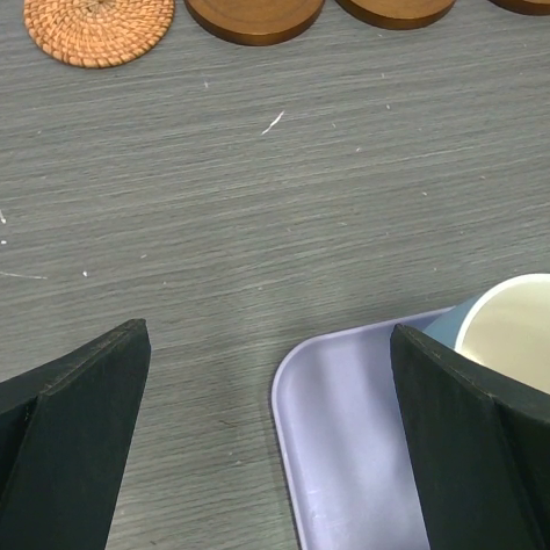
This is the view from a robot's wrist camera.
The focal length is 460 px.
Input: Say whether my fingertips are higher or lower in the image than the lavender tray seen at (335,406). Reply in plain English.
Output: In the image, the fingertips appear higher than the lavender tray seen at (335,406).
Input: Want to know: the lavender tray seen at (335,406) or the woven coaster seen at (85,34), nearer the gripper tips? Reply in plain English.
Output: Of the woven coaster seen at (85,34) and the lavender tray seen at (335,406), the fingertips are closer to the lavender tray.
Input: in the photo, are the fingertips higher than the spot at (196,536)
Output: Yes.
